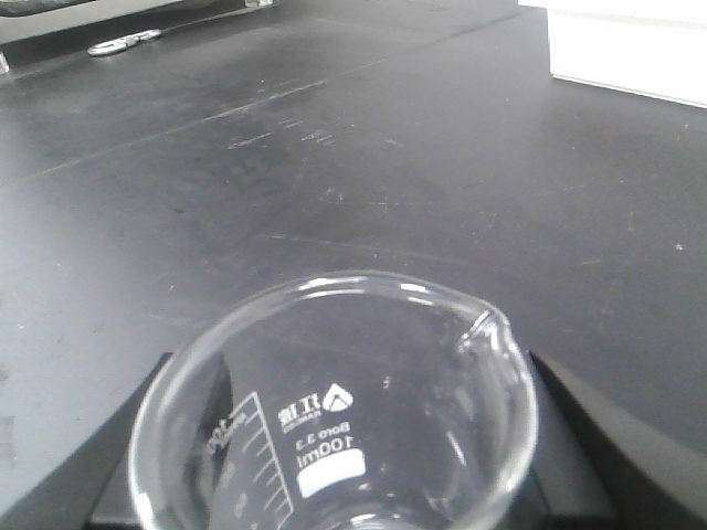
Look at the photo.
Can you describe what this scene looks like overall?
A clear beaker with white printed markings is seen close up at the bottom of the view, in front of a dark, scuffed surface. Part of a white object shows at the top right, and a pale-edged object and a small metallic item are at the top left.
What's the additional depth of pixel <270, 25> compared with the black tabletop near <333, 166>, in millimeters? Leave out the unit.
385
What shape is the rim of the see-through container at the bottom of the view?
Round
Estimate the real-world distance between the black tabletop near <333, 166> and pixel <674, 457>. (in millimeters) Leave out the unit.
293
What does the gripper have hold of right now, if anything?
A clear beaker
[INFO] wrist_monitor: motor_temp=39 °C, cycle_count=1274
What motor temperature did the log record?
39 °C
